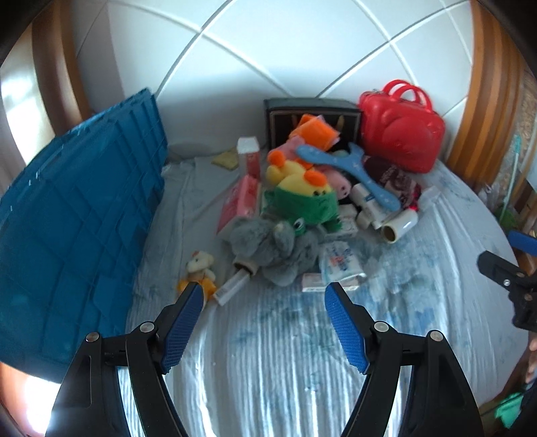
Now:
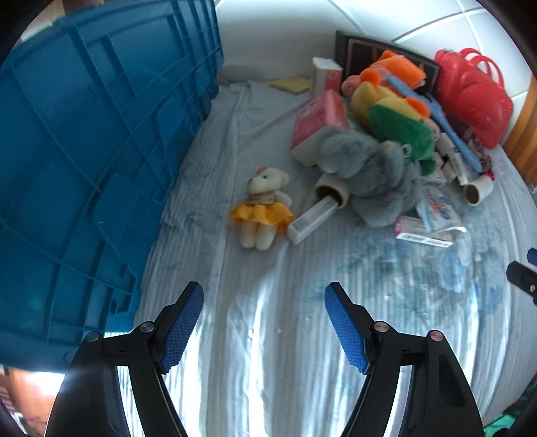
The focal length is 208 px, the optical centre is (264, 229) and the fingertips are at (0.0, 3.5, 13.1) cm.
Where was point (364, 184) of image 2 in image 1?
[263, 259]
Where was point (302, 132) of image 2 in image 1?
[224, 219]
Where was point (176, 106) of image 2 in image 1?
[131, 215]
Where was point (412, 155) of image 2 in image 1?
[306, 225]
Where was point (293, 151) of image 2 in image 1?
[218, 235]
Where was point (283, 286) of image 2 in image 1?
[215, 334]
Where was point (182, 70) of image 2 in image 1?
[131, 185]
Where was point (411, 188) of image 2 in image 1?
[306, 253]
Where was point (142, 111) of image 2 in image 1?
[109, 229]
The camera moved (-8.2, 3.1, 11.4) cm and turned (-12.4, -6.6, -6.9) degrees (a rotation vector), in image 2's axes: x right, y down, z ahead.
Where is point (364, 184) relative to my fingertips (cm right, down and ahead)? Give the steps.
Same point in image 1: (263, 259)
Lens distortion: too large to triangulate
Estimated depth ≈ 21.7 cm
Right of the camera ≈ 11.6 cm
Down from the camera ≈ -5.2 cm
From the fingertips = (right, down, depth) − fingertips = (11.6, -5.2, 21.7) − (0.0, 3.5, 13.1) = (11.6, -8.7, 8.6) cm
Is that point where the fingertips would close? no
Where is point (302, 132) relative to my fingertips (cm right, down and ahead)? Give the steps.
Same point in image 1: (224, 219)
Lens distortion: too large to triangulate
Estimated depth ≈ 28.4 cm
Right of the camera ≈ 5.7 cm
Down from the camera ≈ -14.5 cm
From the fingertips = (right, down, depth) − fingertips = (5.7, -14.5, 28.4) − (0.0, 3.5, 13.1) = (5.7, -18.0, 15.3) cm
Is that point where the fingertips would close? no
